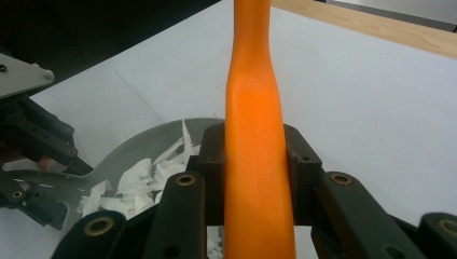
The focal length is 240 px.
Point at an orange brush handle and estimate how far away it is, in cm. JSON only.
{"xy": [259, 220], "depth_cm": 7.2}
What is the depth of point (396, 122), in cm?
23.4
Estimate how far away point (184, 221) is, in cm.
5.4
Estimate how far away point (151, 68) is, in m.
0.36
